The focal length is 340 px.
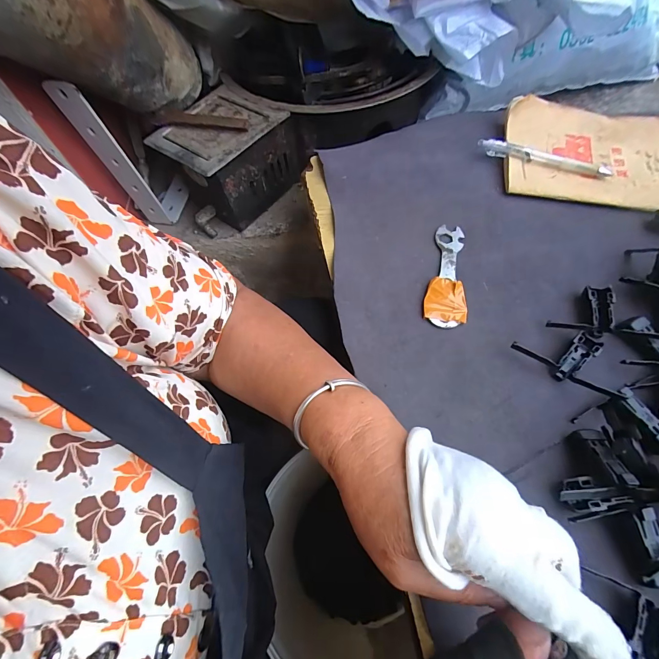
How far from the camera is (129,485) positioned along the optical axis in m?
0.183

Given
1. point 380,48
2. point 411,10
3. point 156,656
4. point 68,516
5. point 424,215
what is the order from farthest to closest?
1. point 380,48
2. point 411,10
3. point 424,215
4. point 156,656
5. point 68,516

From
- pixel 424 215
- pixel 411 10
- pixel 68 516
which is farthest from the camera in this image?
pixel 411 10

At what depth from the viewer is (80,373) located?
0.151m

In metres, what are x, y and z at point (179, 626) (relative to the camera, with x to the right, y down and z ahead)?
(-0.088, 0.174, 0.194)

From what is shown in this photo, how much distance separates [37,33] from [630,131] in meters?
0.613

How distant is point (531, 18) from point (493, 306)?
402mm

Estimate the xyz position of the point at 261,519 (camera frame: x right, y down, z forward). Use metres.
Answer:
(-0.076, 0.213, 0.375)

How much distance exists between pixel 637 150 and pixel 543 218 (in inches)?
6.65

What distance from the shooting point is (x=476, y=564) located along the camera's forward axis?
0.145 m

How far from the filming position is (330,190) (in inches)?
15.48

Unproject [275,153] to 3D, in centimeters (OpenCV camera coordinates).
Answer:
(-7.4, -24.2, 47.7)

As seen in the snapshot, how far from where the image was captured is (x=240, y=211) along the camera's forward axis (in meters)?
0.487

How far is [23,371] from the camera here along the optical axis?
13.9cm

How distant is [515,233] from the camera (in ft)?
1.186

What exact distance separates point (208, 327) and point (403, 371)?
6.30 inches

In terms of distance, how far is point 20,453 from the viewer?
5.52 inches

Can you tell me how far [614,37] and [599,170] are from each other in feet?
1.035

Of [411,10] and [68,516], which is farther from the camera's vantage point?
[411,10]

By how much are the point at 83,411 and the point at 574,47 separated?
74.2 centimetres

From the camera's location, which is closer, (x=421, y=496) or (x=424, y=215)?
(x=421, y=496)

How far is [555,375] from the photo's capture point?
0.281m

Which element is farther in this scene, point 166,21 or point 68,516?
point 166,21
